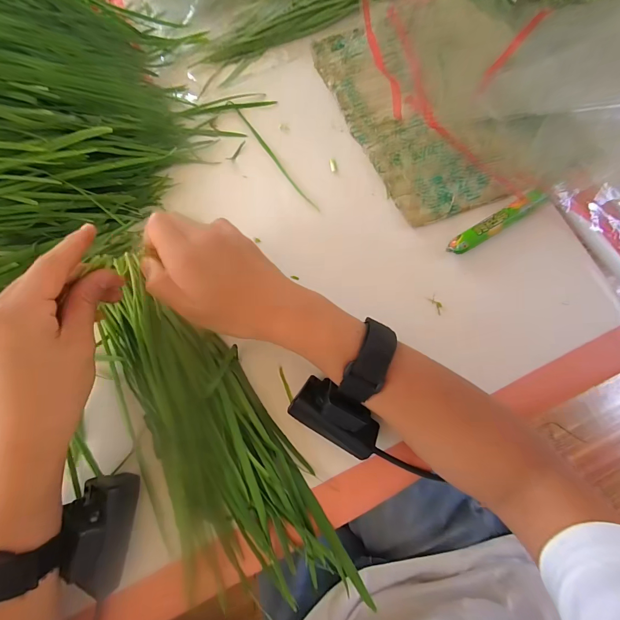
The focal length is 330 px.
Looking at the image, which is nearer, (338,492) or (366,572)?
(338,492)

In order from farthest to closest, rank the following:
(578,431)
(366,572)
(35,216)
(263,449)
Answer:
(578,431) > (366,572) > (35,216) > (263,449)

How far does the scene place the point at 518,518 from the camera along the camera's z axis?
0.702ft

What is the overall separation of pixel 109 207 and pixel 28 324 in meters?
0.175

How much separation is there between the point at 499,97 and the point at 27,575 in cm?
56.9

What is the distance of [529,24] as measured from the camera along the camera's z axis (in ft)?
1.340

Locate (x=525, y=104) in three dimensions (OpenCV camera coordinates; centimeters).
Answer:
(24.0, -23.0, 36.9)

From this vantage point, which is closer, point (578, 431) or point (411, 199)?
point (411, 199)

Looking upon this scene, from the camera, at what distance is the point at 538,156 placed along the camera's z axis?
1.165 ft

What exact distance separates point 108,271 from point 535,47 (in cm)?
52.9

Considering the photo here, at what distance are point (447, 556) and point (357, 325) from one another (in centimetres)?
28.4

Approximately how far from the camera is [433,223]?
33.0cm

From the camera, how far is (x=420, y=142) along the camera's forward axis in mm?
358

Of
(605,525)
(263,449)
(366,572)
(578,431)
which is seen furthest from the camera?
(578,431)

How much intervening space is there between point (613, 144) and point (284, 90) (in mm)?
375

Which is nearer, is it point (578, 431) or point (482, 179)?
point (482, 179)

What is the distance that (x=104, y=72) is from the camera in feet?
1.121

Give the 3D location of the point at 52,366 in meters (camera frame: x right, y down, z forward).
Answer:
(-0.150, 0.033, 0.193)

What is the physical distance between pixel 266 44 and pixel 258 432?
1.469ft

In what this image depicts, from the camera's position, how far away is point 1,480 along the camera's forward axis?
0.185m

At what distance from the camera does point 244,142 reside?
36.2 cm

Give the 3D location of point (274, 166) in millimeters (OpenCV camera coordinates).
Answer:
(-38, -154, 355)

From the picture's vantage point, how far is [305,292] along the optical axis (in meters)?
0.239
